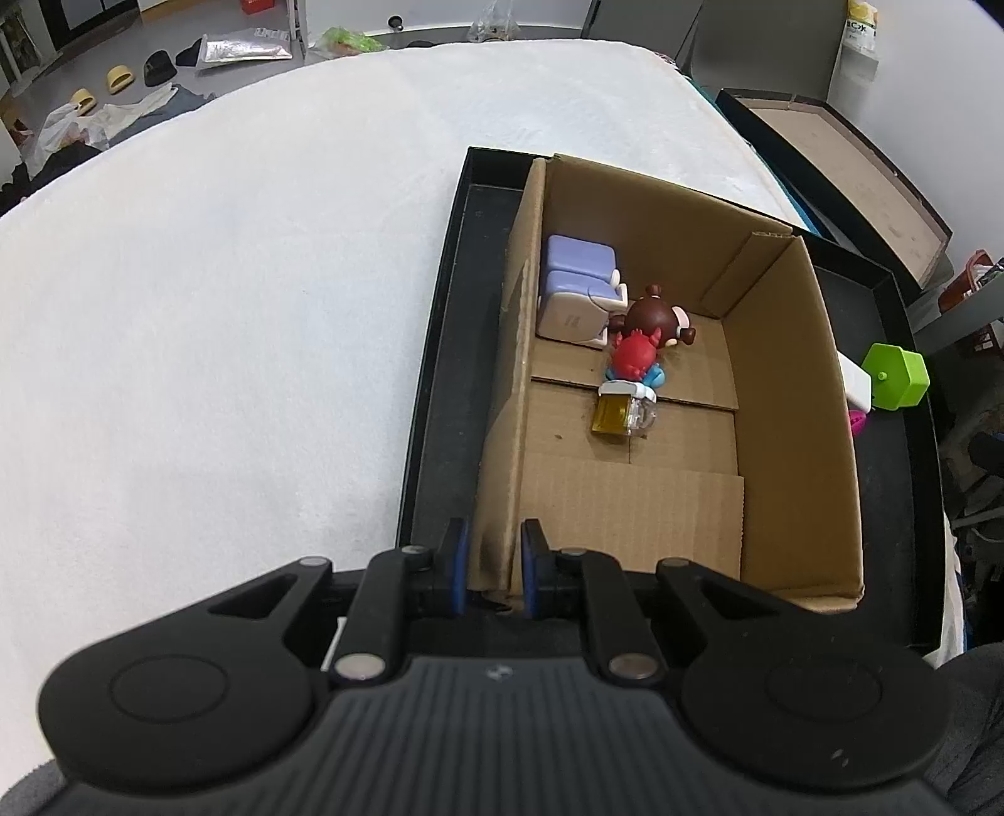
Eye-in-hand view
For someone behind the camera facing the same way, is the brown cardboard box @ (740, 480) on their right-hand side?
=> Yes
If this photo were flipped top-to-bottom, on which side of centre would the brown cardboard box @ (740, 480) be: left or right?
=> Right
